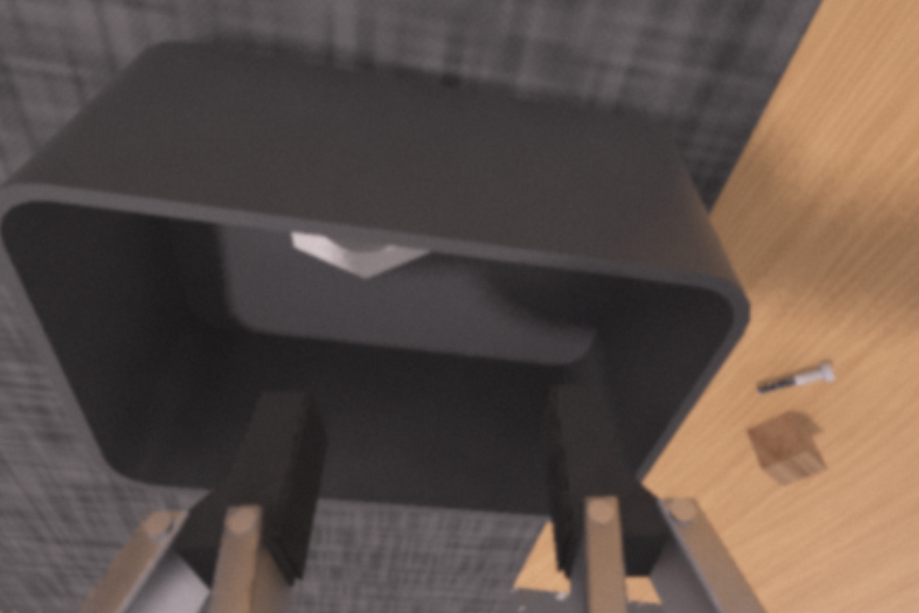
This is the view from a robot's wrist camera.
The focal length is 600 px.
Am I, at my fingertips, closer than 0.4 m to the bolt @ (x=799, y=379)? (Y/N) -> Y.
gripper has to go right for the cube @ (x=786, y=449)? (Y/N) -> Y.
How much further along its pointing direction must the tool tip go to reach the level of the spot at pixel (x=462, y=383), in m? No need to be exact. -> 0.06 m.
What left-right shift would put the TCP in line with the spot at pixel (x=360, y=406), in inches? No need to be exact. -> 1 in left.
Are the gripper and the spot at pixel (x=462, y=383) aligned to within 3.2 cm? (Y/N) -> N.
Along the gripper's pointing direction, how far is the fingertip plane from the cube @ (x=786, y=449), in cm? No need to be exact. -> 5 cm.
